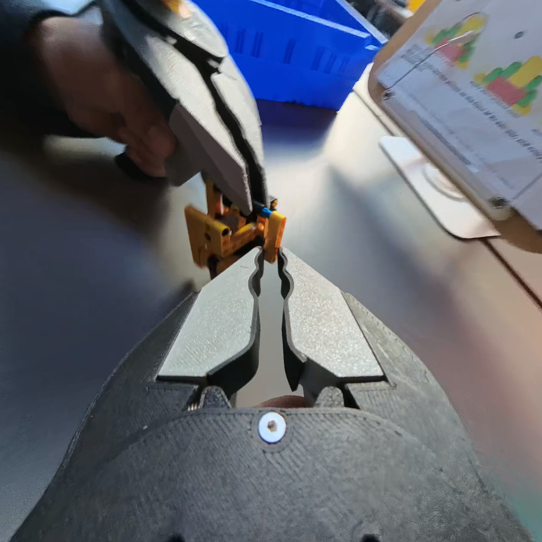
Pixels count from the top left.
lens-to-point at (x=476, y=49) distance:
25.6 cm
the point at (x=540, y=257) depth (from camera):
35.0 cm
the point at (x=256, y=150) depth from viewpoint:
14.4 cm
camera-to-point at (x=150, y=441) distance:
4.7 cm
the point at (x=396, y=11) z distance from camera:
155.3 cm
depth reading for the point at (x=274, y=355):
17.0 cm
range to the point at (x=58, y=411):
12.5 cm
